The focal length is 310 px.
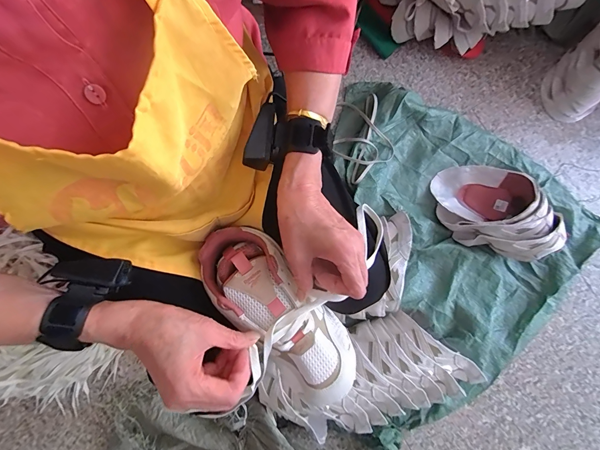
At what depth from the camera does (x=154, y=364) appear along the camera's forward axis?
27.8 cm

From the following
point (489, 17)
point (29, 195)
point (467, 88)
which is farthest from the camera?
point (467, 88)

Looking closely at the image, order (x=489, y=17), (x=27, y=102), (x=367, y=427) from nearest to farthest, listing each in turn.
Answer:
1. (x=27, y=102)
2. (x=367, y=427)
3. (x=489, y=17)

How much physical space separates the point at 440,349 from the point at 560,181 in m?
0.538

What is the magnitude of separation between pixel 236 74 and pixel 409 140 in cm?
62.2

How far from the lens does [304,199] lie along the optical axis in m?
0.293

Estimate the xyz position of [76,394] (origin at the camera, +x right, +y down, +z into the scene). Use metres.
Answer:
(-0.509, 0.384, 0.681)

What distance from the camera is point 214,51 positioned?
21.8 centimetres

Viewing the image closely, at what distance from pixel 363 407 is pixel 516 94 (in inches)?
33.47

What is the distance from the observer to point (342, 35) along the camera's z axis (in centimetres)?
27.7

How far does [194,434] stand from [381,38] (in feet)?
3.405

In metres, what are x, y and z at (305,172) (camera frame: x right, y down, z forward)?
(0.005, -0.051, 0.296)

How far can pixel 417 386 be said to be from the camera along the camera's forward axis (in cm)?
62.1

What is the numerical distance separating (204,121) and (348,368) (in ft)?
0.988

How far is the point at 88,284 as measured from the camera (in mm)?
298

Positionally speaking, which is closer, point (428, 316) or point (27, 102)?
point (27, 102)

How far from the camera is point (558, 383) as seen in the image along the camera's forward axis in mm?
727

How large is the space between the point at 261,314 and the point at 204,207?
0.454 feet

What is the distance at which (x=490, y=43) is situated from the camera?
0.817 m

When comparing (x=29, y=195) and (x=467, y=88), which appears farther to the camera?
(x=467, y=88)

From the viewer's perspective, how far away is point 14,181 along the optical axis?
0.198 m

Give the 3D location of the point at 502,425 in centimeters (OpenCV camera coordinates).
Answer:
(45.2, 44.7, 71.6)
